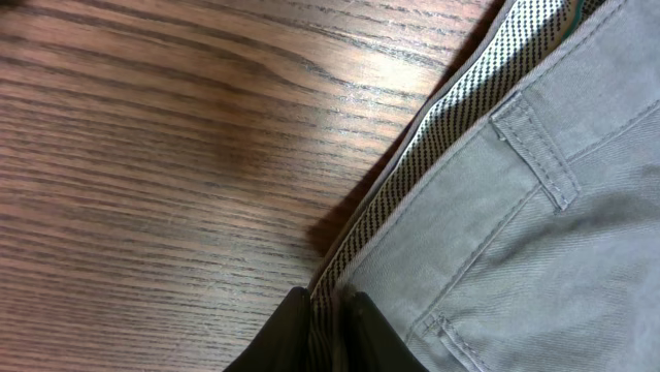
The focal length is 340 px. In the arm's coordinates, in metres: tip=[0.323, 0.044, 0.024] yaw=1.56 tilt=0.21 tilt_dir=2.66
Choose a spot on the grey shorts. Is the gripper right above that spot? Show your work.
Grey shorts: pixel (496, 248)
Going straight down, the gripper lands at: (320, 251)
Offset right in the image: about 0.074 m
Offset up in the image: about -0.002 m
Image right, in the arm's axes = (cos(yaw), sin(yaw)) = (cos(1.56), sin(1.56)) = (0.011, 1.000)
Image up, in the arm's axes = (-sin(yaw), cos(yaw)) = (-1.000, 0.011)
Move = offset right * image right + offset up * image up = 0.074 * (0.011, 1.000) + (-0.002) * (-1.000, 0.011) = (0.003, 0.074) m
Target = tip + move = (0.323, 0.044) + (0.003, 0.074) = (0.326, 0.118) m
Length of the move = sqrt(0.003^2 + 0.074^2) = 0.074 m
Lined up (within 0.02 m)? 0.074 >= 0.02, so no
